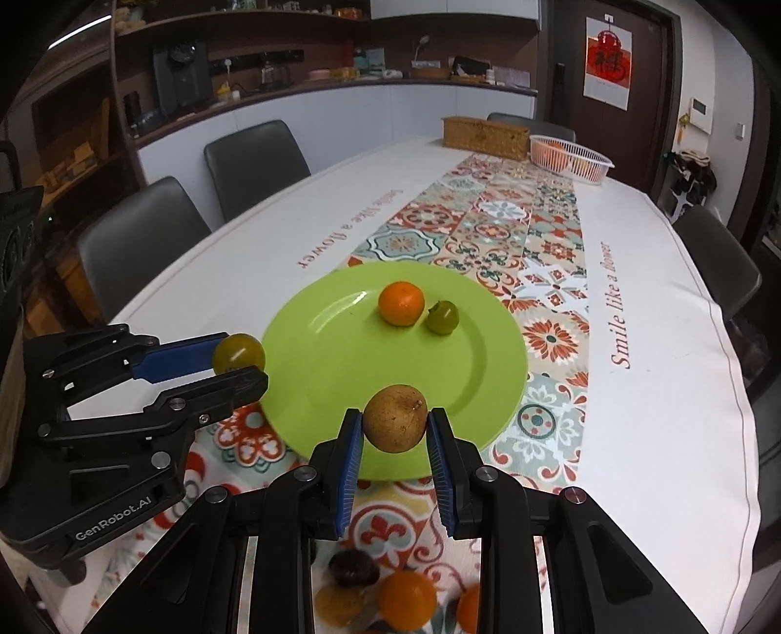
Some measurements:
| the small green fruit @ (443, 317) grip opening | 3 cm |
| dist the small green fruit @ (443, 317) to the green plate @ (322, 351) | 11 cm |
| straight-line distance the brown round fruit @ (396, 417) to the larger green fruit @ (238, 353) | 8 cm |
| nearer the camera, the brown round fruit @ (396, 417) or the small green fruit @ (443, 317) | the brown round fruit |
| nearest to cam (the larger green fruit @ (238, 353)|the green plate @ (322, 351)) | the larger green fruit |
